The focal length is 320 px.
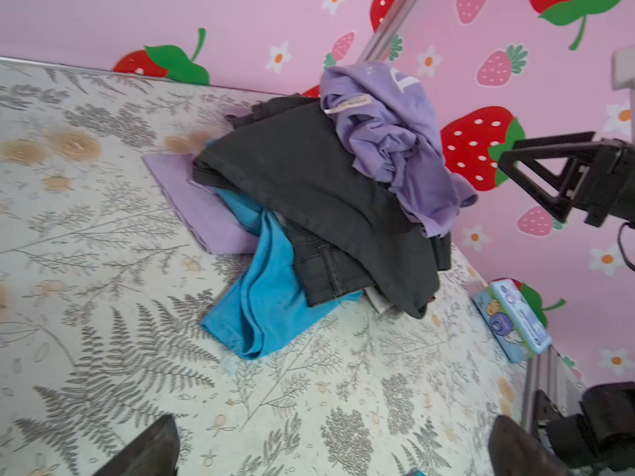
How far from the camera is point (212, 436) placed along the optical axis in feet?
0.815

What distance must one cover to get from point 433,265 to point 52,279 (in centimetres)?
40.2

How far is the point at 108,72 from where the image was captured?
1.401 feet

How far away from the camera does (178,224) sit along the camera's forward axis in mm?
346

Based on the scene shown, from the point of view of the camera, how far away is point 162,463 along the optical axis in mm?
83

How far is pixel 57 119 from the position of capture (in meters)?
0.346

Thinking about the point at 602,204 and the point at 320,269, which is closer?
the point at 602,204

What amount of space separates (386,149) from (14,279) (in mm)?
353

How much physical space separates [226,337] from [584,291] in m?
0.743

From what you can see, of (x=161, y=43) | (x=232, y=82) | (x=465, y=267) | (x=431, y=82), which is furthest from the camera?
(x=431, y=82)

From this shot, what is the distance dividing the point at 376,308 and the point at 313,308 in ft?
0.375

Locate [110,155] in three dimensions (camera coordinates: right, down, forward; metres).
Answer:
(-0.217, -0.081, 0.353)

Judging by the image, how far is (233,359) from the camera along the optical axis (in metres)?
0.291

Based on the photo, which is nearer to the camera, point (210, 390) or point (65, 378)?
point (65, 378)

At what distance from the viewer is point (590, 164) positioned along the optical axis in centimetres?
24.9

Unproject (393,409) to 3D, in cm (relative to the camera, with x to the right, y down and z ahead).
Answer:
(8.9, 18.6, 35.4)

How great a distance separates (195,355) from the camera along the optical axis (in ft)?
0.907

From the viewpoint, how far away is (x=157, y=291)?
293 mm

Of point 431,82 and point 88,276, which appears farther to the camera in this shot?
point 431,82

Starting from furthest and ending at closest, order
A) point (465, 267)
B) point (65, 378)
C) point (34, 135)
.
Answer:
1. point (465, 267)
2. point (34, 135)
3. point (65, 378)

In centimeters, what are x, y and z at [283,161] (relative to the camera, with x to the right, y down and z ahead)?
(-3.9, -8.2, 37.4)

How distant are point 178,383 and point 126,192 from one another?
0.189 m

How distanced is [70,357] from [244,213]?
0.198m
